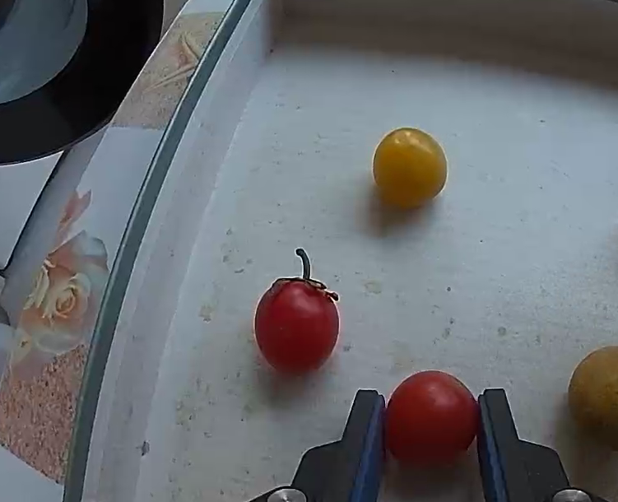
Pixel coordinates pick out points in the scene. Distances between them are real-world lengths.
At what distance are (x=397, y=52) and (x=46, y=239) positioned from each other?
2.783 feet

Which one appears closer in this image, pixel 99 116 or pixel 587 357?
pixel 587 357

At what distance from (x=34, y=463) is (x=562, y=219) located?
192 millimetres

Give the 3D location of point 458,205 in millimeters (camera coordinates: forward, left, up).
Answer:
(146, -44, 14)

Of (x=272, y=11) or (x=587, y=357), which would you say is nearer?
(x=587, y=357)

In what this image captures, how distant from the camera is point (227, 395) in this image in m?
0.139

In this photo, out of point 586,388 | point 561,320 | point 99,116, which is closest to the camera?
point 586,388

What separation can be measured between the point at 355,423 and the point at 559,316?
0.221 ft

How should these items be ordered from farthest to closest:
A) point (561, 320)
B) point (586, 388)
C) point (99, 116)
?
point (99, 116), point (561, 320), point (586, 388)

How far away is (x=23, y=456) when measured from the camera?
0.148 metres

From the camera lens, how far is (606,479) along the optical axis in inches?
4.27

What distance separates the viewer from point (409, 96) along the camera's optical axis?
165 millimetres

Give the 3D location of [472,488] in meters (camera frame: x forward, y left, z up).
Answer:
(0.116, -0.040, -0.062)

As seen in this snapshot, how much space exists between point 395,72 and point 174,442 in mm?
140

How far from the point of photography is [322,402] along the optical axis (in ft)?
0.434

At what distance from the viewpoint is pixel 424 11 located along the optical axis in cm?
16.9

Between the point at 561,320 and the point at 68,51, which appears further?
the point at 68,51

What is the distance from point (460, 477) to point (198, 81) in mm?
133

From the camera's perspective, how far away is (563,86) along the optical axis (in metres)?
0.156

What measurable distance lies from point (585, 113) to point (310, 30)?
10.7 cm

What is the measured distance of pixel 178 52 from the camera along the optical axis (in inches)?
7.87

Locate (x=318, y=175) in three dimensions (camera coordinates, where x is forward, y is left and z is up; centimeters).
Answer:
(15.9, -0.3, 2.4)

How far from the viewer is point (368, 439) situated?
98 mm
